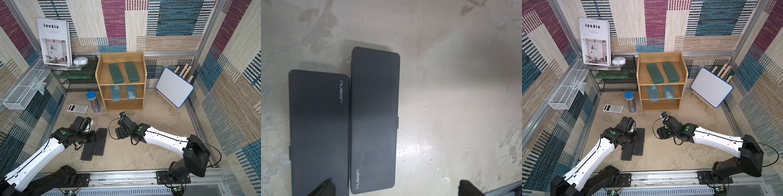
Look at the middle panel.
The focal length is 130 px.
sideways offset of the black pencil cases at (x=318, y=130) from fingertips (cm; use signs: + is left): 10.2
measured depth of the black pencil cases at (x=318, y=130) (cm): 16.7
